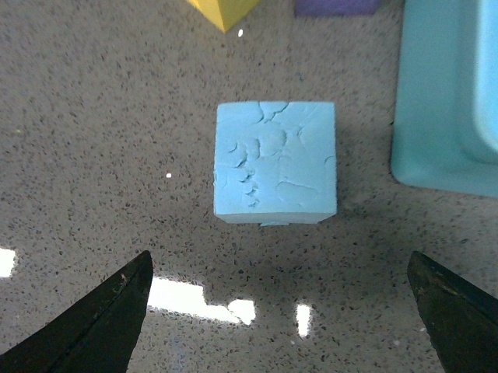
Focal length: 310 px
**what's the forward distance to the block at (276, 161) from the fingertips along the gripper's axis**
6.0 centimeters

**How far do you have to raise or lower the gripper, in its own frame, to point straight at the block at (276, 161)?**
0.7 centimeters up

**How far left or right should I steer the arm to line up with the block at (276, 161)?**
0.5 centimeters right

